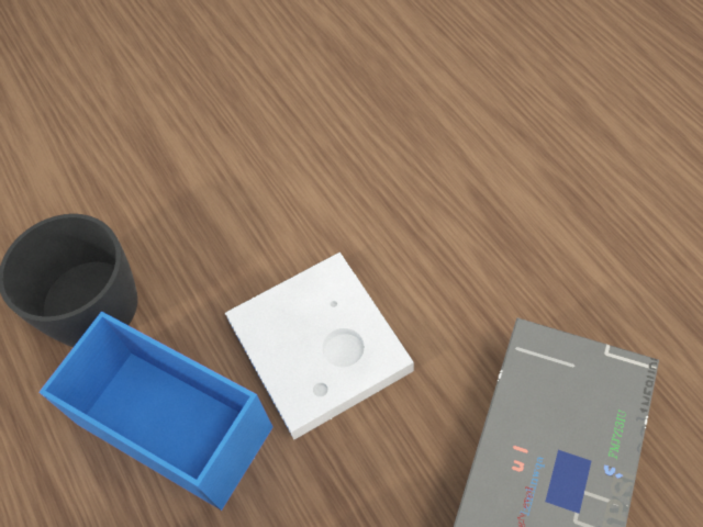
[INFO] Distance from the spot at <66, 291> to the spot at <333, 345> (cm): 15.2cm
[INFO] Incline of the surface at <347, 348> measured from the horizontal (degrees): 0°
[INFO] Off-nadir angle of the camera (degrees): 30°
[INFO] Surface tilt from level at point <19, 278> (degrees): 85°
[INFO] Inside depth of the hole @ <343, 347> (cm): 0.8cm
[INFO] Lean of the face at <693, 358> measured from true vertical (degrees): 90°
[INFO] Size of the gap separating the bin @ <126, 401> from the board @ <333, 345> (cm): 0.6cm
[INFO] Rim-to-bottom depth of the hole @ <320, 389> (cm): 0.4cm
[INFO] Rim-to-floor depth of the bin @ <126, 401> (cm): 4.5cm
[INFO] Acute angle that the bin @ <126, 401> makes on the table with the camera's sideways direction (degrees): 29°
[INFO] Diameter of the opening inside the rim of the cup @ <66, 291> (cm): 5.7cm
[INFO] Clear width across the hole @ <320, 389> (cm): 0.8cm
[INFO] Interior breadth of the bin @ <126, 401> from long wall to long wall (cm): 4.2cm
